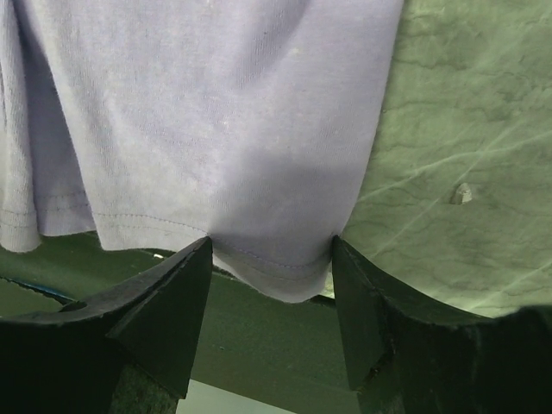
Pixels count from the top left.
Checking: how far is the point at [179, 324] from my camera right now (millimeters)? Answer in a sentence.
The distance from the camera to the point at [179, 324] is 104 mm.
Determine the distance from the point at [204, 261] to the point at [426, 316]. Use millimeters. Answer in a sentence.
The distance from the point at [204, 261] to the point at [426, 316] is 91 mm.
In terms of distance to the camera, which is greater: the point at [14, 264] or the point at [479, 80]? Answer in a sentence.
Of the point at [14, 264] and the point at [479, 80], the more remote from the camera is the point at [14, 264].
